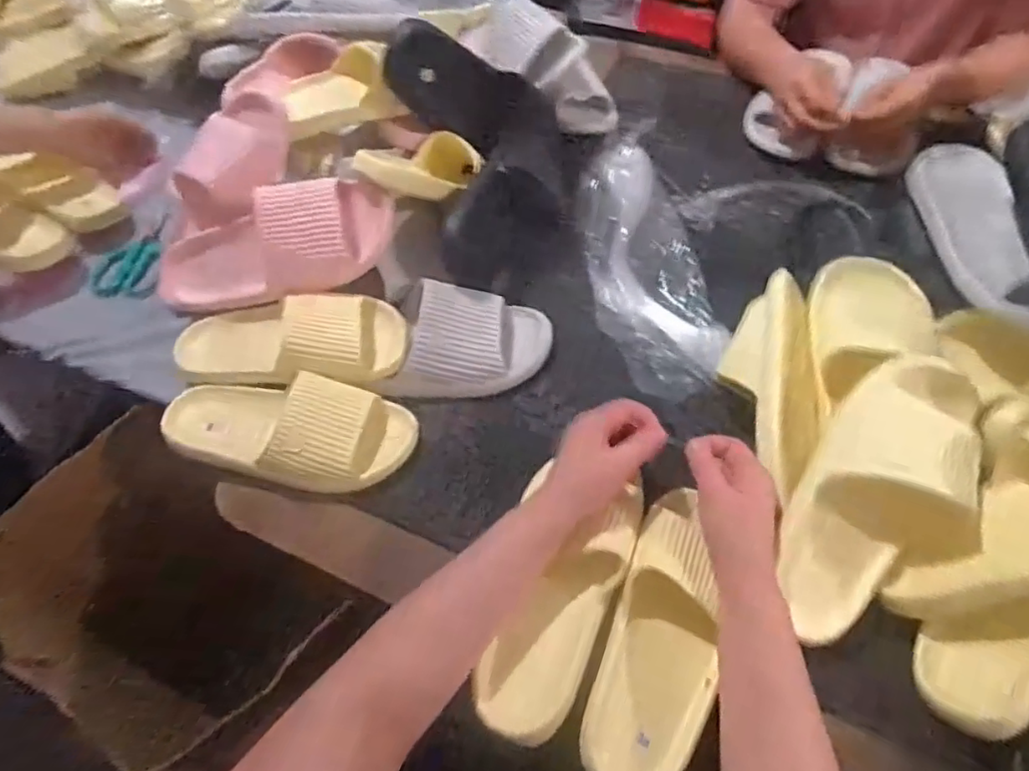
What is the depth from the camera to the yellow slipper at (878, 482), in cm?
51.4
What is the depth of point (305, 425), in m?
0.555
